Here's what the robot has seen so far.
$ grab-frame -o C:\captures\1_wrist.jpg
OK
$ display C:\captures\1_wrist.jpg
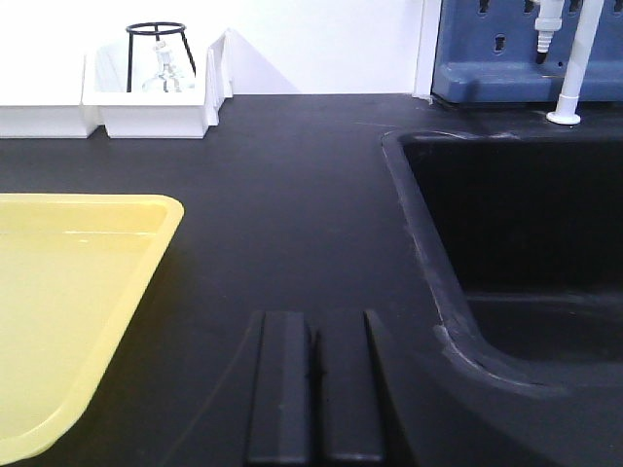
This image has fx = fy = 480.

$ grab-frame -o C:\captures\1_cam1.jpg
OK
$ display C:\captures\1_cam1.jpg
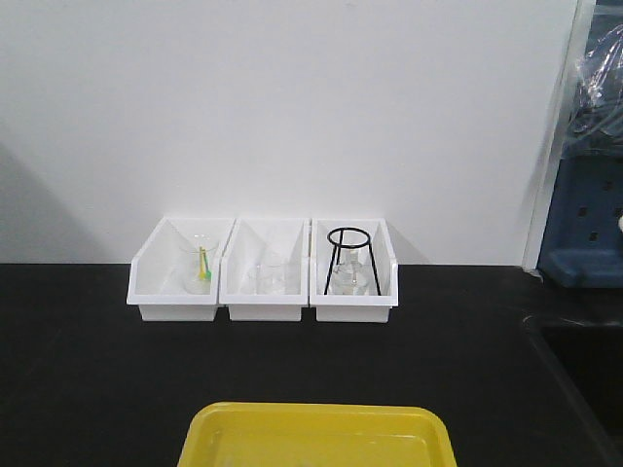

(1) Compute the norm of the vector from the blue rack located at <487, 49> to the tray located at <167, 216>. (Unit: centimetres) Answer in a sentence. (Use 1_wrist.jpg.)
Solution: As the crow flies, the blue rack located at <487, 49> to the tray located at <167, 216> is 59.7 cm.
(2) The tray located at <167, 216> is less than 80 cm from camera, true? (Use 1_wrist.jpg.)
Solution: Yes.
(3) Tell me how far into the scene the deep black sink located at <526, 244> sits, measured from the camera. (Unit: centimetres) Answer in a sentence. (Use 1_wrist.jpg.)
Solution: The z-distance from the camera to the deep black sink located at <526, 244> is 71.8 cm.
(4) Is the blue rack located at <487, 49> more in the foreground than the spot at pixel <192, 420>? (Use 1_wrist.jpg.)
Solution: No.
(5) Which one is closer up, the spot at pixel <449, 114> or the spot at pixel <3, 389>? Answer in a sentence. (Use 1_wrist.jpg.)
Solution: From the camera's viewpoint, the closer of the spot at pixel <449, 114> and the spot at pixel <3, 389> is the spot at pixel <3, 389>.
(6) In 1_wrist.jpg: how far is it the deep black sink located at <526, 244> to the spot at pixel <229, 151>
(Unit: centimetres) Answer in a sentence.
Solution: Measured point to point, the deep black sink located at <526, 244> and the spot at pixel <229, 151> are 45.0 cm apart.
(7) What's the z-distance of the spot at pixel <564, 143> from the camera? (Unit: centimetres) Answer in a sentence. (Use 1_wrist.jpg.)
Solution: The spot at pixel <564, 143> lies at roughly 64.7 cm from the camera.
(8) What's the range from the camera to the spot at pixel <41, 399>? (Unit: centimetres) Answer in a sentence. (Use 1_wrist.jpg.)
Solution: Along the camera's viewing axis, the spot at pixel <41, 399> is 28.3 cm out.
